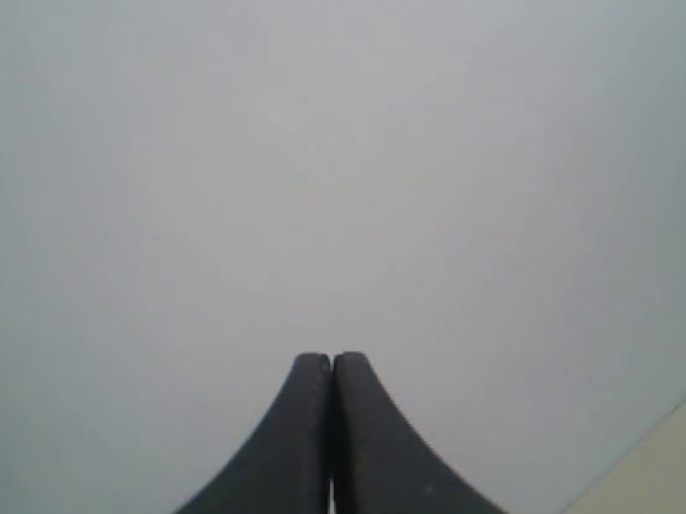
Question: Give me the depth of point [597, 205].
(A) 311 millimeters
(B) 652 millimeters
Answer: B

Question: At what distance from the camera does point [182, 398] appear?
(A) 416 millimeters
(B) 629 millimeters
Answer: B

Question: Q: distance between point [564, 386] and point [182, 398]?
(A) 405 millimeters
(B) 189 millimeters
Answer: A

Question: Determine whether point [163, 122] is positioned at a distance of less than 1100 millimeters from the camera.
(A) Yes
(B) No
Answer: A

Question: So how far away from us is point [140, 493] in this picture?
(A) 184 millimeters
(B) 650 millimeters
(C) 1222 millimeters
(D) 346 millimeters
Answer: B

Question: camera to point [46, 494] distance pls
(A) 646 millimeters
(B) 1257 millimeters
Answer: A

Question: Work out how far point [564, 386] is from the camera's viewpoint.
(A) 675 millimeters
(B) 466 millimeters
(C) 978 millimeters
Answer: A

